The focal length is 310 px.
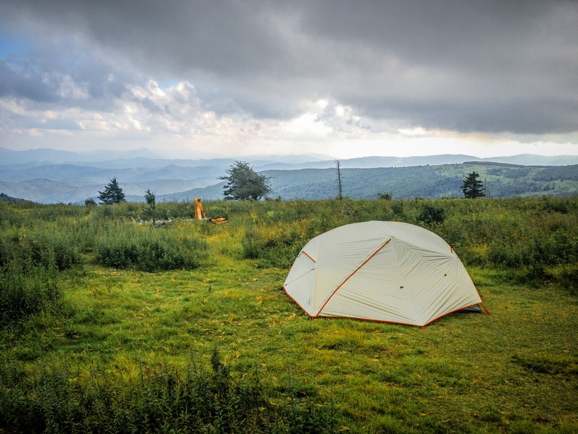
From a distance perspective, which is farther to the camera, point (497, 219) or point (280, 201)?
point (280, 201)

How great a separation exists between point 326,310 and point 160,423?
4096 millimetres

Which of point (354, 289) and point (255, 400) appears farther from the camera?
point (354, 289)

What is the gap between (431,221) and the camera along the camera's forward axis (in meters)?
13.5

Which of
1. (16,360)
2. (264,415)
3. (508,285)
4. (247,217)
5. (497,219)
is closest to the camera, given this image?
(264,415)

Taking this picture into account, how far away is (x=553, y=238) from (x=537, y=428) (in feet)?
28.0

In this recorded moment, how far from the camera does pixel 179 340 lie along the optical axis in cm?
554

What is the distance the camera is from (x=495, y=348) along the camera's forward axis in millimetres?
5168

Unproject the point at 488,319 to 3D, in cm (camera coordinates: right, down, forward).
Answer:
(410, 211, 632)

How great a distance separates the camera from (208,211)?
20.2m

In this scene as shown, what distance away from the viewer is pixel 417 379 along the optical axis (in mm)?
4305

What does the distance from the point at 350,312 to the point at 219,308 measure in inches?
117

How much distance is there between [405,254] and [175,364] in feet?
16.3

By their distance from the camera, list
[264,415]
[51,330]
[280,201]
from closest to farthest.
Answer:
[264,415] < [51,330] < [280,201]

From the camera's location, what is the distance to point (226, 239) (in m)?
13.5

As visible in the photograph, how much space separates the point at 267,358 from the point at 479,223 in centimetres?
1079

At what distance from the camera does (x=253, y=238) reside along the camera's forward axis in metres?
13.1

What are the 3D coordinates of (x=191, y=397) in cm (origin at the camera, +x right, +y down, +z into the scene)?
(-105, 195, 331)

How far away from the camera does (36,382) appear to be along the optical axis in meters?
3.62

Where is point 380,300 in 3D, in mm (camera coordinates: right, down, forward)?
(1923, 1752, 6449)

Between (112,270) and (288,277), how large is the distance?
5.87m

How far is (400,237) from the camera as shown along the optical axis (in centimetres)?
702

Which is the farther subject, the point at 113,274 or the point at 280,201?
the point at 280,201
